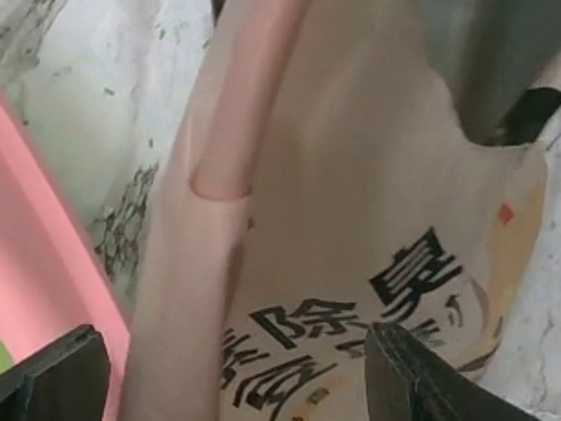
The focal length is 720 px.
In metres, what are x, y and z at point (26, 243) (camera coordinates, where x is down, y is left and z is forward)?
(0.013, 0.103, 0.287)

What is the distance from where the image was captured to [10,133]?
0.319m

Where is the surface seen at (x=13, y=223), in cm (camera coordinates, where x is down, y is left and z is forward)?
(0.5, 10.8, 28.8)

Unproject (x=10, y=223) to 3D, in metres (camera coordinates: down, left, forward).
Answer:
(0.005, 0.109, 0.287)

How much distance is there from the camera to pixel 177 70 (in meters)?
0.403

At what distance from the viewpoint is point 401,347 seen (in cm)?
12.6

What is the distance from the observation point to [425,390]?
10.2 centimetres

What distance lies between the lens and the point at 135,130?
1.313ft

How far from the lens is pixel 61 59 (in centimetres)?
41.8

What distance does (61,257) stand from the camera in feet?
0.984

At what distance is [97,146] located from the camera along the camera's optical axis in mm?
402

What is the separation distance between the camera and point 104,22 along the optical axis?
0.418 meters
